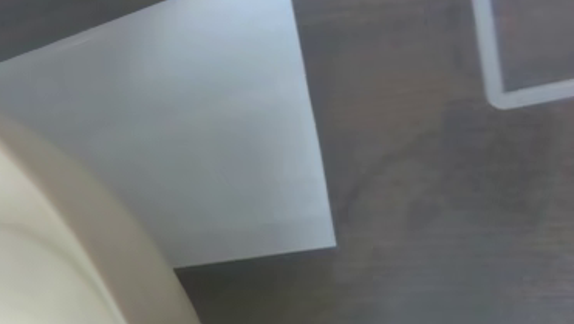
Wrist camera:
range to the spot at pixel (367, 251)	12.6 centimetres
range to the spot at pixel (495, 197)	11.7 centimetres
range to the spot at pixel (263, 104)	13.4 centimetres
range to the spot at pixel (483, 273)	11.8 centimetres
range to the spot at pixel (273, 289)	13.4 centimetres
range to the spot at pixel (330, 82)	12.9 centimetres
